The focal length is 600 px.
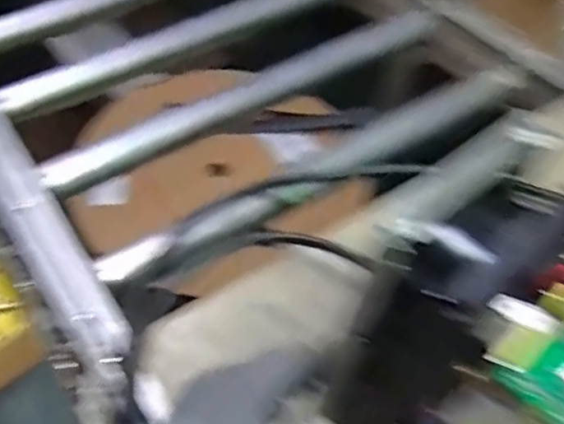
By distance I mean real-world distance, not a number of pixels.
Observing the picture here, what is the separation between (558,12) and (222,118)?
1.376 ft

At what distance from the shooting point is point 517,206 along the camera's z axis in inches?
14.28

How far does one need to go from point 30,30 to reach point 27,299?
0.528 metres

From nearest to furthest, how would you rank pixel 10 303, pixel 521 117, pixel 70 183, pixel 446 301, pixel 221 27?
pixel 446 301, pixel 10 303, pixel 70 183, pixel 521 117, pixel 221 27

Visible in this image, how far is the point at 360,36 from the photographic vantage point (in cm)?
84.6

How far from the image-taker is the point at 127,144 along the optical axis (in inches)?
27.38

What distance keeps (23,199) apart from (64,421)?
0.254m

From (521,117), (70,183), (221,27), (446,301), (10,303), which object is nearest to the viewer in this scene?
(446,301)

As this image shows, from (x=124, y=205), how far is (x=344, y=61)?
0.378 meters

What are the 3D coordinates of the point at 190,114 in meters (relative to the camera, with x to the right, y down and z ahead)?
(-0.115, -0.120, 0.733)

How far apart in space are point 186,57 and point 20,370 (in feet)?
1.792

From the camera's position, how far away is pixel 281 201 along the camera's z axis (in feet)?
2.145

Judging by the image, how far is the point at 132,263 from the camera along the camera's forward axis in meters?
0.592

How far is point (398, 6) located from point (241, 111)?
40.6 centimetres

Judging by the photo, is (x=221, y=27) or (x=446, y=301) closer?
(x=446, y=301)

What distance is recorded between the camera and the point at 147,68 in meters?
0.827

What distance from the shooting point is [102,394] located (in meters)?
0.467

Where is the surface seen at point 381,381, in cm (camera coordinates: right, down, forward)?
(6.2, 11.0, 40.5)

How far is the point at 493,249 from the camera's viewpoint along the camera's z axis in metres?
0.341

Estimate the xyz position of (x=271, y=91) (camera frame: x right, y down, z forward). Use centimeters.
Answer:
(-1.6, -15.3, 77.7)

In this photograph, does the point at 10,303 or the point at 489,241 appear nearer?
the point at 489,241

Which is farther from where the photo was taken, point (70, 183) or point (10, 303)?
point (70, 183)

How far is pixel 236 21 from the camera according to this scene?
881 mm
